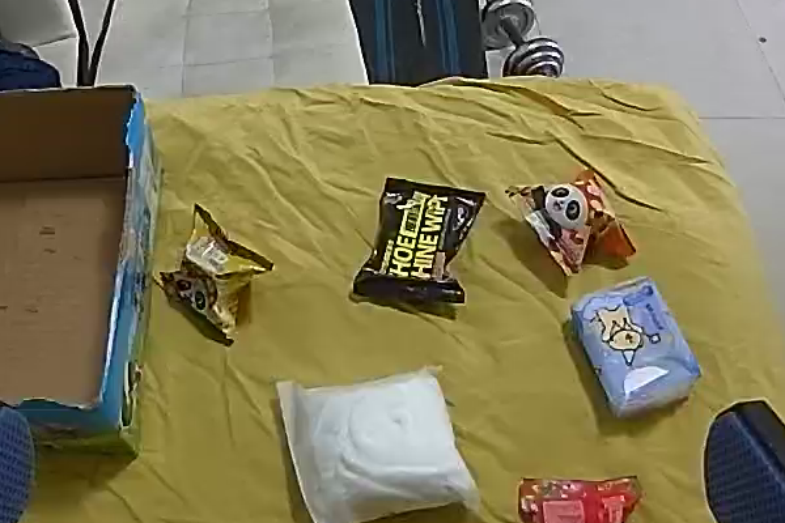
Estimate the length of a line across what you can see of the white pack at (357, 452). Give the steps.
True size ≈ 11.1 cm
Opposite edges: (293, 472), (452, 424)
Size in the image = √((452 - 293)² + (472 - 424)²) = 166 px
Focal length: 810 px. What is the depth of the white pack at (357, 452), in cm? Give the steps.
Distance = focal length × true size / size in the image = 810 × 11.1 / 166 = 54.2 cm
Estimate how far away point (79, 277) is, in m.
0.627
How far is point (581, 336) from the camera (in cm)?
58.4
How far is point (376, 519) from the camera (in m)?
0.520
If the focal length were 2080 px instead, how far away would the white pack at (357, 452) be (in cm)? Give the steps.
Distance = focal length × true size / size in the image = 2080 × 11.1 / 166 = 139.1 cm
